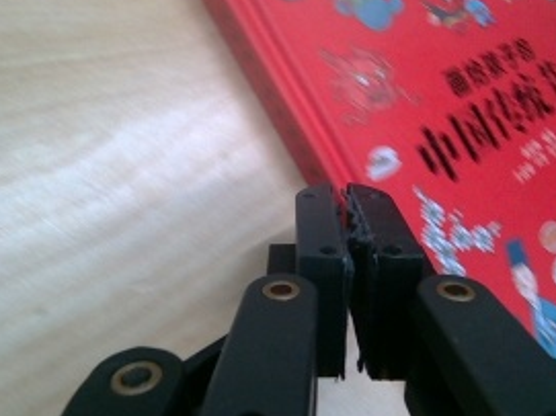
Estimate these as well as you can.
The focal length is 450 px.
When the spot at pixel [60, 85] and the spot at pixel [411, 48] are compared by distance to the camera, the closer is the spot at pixel [60, 85].
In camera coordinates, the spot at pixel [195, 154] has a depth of 0.11 m.
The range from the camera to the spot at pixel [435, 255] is 0.11 m.
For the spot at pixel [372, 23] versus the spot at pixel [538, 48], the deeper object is the spot at pixel [538, 48].
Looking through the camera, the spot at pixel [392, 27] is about 0.13 m away.
